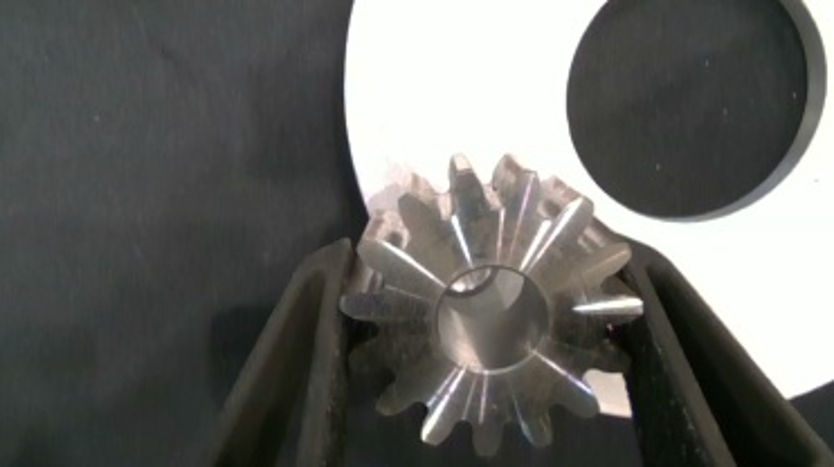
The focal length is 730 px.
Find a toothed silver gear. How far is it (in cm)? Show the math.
Pixel: (493, 299)
Edge pixels: (423, 434), (556, 179)
Size in the image = √((556 - 423)² + (434 - 179)²) = 288 px
Physical size ≈ 4.2 cm
Depth = focal length × physical size / size in the image = 730 × 4.2 / 288 = 10.6 cm
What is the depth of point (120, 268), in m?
0.162
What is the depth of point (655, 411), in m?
0.094
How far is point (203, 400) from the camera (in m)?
0.170
